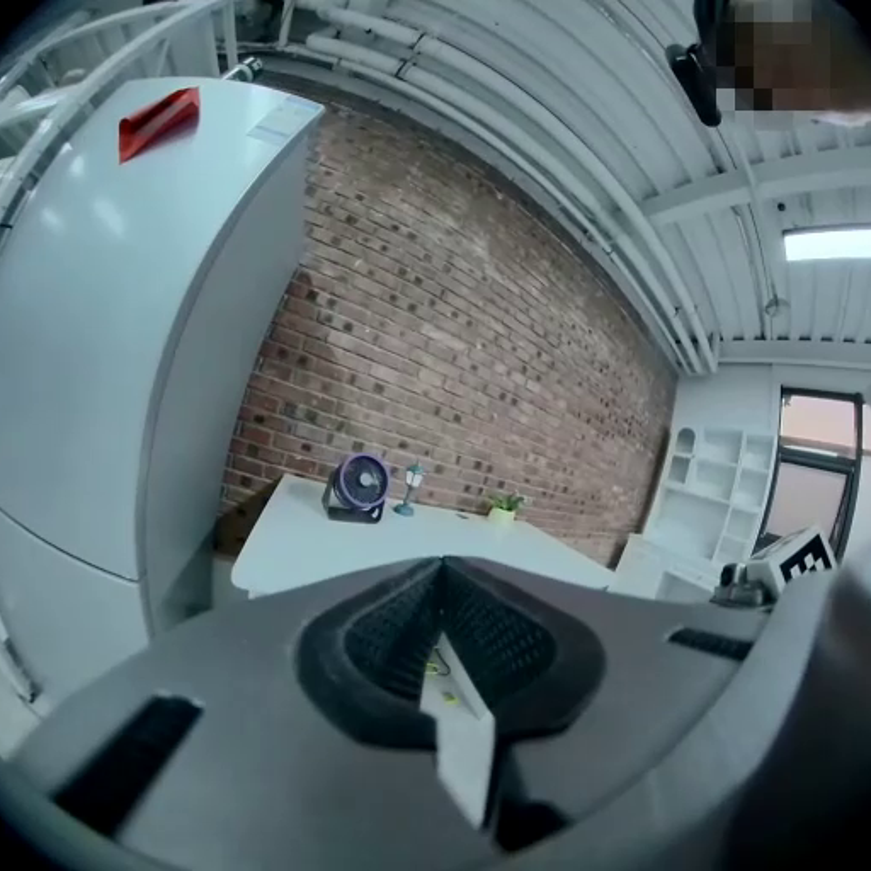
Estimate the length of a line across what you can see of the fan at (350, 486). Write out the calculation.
Actual span ≈ 15.9 cm
Edge pixels: (329, 480), (386, 496)
Apparent span = √((386 - 329)² + (496 - 480)²) = 59 px
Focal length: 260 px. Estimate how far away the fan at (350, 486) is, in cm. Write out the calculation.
Distance from the camera = focal length · actual span / apparent span = 260 · 15.9 / 59 = 70.1 cm
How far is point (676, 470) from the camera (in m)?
1.969
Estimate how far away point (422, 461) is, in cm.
105.7
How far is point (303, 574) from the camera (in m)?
0.390
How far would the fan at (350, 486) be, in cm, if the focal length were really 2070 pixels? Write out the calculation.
Distance from the camera = focal length · actual span / apparent span = 2070 · 15.9 / 59 = 557.8 cm
